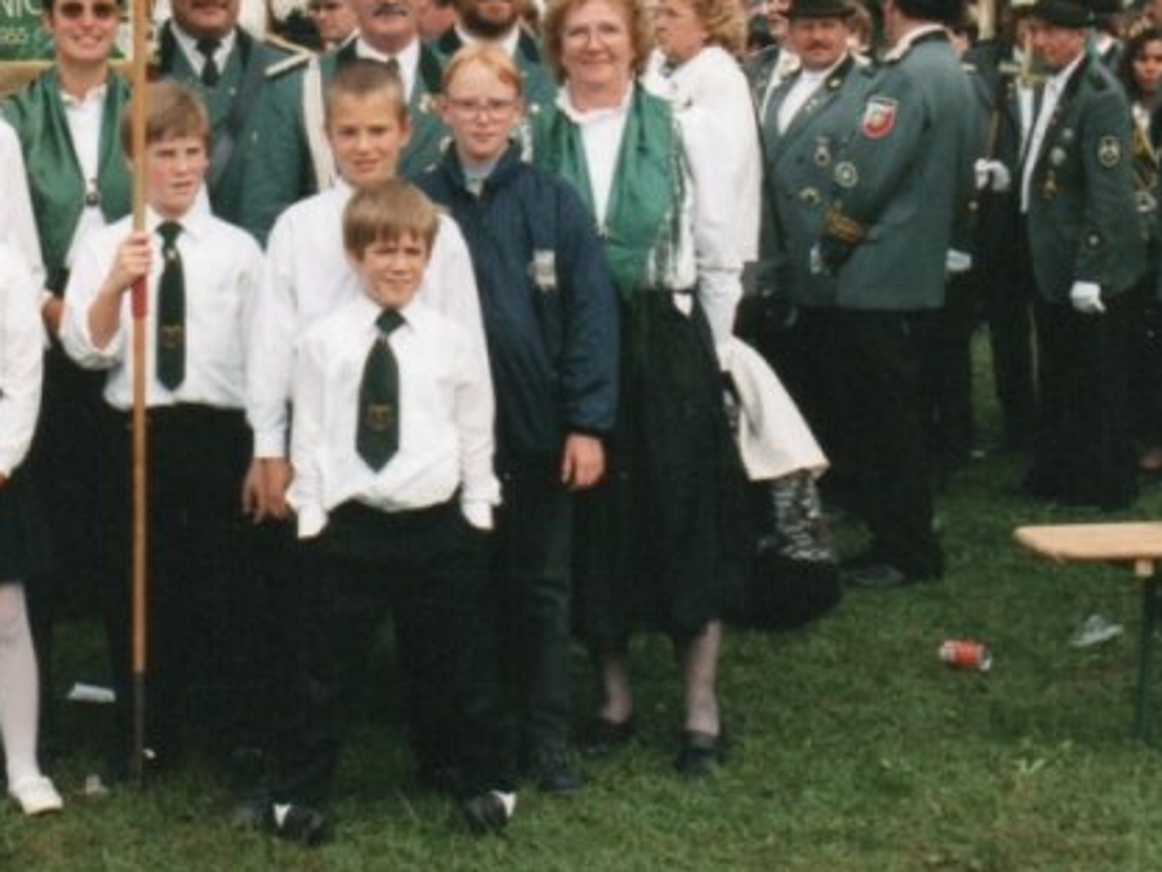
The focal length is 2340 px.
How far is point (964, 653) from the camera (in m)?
7.434
